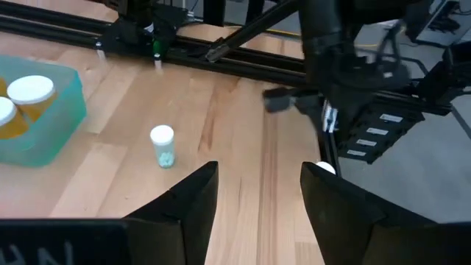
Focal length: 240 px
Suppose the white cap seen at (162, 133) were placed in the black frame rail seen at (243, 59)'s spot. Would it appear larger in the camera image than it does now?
no
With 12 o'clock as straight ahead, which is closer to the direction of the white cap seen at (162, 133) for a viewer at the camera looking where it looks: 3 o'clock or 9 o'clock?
9 o'clock
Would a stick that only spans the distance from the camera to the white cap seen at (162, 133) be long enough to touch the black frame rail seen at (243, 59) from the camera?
no
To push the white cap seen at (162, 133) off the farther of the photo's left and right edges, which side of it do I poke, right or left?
left
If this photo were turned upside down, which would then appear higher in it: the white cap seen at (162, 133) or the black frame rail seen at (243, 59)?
the white cap
